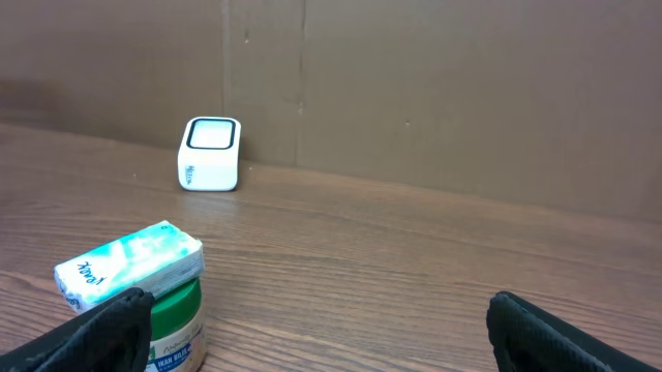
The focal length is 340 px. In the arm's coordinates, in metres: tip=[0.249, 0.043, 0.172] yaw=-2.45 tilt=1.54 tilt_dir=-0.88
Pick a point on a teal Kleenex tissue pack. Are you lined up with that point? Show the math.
Teal Kleenex tissue pack: at (150, 261)
Spot straight below the gripper: below the image
Gap right in the image ≈ -0.108 m
Gap up in the image ≈ 0.100 m
Image right, in the arm's axes = (cos(yaw), sin(yaw)) = (cos(-2.45), sin(-2.45)) = (-0.770, -0.638)
Image up, in the arm's axes = (-sin(yaw), cos(yaw)) = (0.638, -0.770)
Move = gap right * image right + gap up * image up = -0.108 * (-0.770, -0.638) + 0.100 * (0.638, -0.770) = (0.147, -0.008) m
New position = tip + move = (0.249, 0.043) + (0.147, -0.008) = (0.396, 0.035) m
Length of the move = sqrt(0.147^2 + (-0.008)^2) = 0.147 m
Lined up (within 0.02 m)? 0.147 >= 0.02, so no
